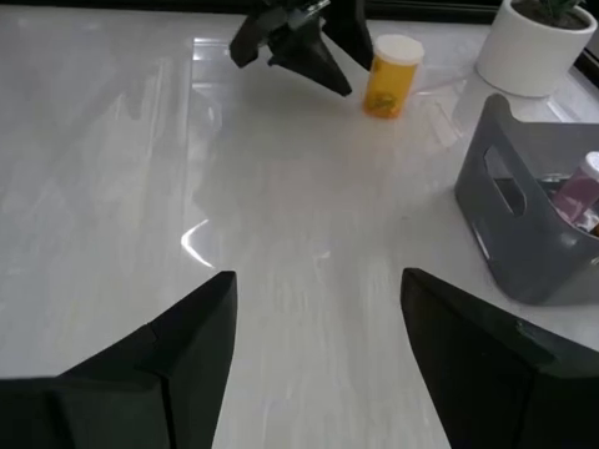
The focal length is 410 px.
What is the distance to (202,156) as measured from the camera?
1.135 ft

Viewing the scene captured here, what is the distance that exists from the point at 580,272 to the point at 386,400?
13.7 centimetres

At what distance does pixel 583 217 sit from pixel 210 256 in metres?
0.294

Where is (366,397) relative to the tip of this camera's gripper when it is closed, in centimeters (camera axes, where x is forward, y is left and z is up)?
(11.9, -2.9, -7.9)

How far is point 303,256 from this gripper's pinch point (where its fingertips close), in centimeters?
17.9

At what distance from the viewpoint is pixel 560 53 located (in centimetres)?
41.0

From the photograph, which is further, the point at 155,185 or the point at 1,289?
the point at 155,185

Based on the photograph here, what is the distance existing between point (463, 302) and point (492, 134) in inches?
9.22

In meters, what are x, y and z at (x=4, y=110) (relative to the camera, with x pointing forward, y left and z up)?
(0.364, 0.272, 0.105)

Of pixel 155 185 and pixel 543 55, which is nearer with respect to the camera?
pixel 155 185

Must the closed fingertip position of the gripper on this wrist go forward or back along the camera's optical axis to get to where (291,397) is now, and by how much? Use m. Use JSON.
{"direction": "forward", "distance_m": 0.115}

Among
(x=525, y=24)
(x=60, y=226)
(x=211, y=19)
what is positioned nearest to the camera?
(x=60, y=226)

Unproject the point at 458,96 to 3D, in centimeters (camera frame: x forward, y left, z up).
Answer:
(44.1, -17.3, 13.9)

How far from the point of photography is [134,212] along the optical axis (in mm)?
300

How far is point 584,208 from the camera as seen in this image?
30.5 centimetres

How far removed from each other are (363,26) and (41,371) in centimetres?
37.8

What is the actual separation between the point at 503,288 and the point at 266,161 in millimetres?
208

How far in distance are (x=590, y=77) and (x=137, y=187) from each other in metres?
0.527

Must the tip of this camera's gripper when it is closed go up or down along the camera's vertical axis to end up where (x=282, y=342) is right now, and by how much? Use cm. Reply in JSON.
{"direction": "down", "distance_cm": 5.3}

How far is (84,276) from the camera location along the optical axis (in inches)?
10.28

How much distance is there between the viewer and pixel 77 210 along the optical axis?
0.297 meters

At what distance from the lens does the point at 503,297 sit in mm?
281

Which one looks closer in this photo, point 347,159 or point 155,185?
point 155,185

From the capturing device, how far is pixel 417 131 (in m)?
0.394

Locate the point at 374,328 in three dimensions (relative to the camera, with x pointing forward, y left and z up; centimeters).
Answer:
(25.7, -4.8, -6.6)

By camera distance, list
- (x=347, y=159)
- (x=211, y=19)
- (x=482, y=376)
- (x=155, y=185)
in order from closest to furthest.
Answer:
(x=482, y=376) → (x=155, y=185) → (x=347, y=159) → (x=211, y=19)

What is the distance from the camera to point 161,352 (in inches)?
2.52
